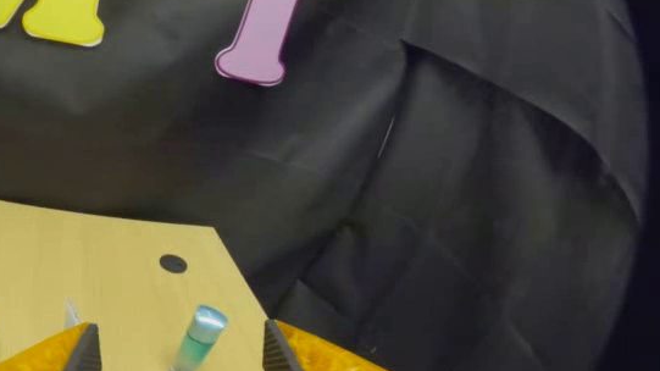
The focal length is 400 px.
Measure the straight-line distance from the spot at 98,73 to the rounded cap at 209,321. Report lengths in centimetres.
Answer: 47.4
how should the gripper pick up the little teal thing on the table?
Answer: close the fingers gently around its sides and lift it straight up so it doesn't get knocked over.
How far away does the spot at 438,353 sit from the point where this was shot? Report lengths in centimetres.
Answer: 89.7
How far back from the spot at 117,300 is the spot at 155,277 along the optical axis? Report lengths in centimetres.
Answer: 9.9
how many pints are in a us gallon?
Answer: eight pints
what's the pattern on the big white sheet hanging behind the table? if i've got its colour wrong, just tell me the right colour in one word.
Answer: black
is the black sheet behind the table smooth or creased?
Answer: it's creased, with folds running across it.
